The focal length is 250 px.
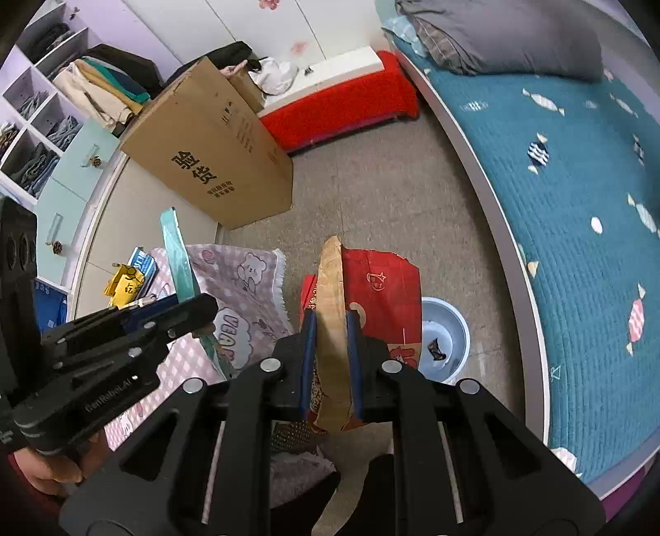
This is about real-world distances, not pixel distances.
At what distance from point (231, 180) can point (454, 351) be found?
1.129m

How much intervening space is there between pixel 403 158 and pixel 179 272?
1.206 meters

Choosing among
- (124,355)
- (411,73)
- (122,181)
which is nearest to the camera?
(124,355)

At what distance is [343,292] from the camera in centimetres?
12.8

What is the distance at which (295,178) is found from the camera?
4.520ft

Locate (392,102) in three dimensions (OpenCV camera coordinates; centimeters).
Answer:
(30.9, -76.6, 109.9)

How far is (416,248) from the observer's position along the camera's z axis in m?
0.958

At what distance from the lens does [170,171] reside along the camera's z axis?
0.937m

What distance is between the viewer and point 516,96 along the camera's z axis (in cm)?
55.5

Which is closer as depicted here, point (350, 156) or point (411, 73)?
point (411, 73)

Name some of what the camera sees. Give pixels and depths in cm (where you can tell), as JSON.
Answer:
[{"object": "tall brown cardboard box", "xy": [215, 157], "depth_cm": 93.3}, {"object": "pale blue round plastic basin", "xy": [454, 326]}, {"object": "speckled grey floor", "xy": [371, 186], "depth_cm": 115.7}, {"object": "teal quilted cover", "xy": [578, 206]}]

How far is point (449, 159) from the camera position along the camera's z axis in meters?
1.049

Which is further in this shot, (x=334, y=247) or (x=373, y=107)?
(x=373, y=107)

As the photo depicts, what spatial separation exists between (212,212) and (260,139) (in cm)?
46.6

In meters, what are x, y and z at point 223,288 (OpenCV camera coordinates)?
(-0.168, 0.054, 0.370)

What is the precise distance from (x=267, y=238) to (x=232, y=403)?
1264 millimetres

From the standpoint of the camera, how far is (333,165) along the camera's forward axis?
4.263 ft

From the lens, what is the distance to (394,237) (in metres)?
1.015
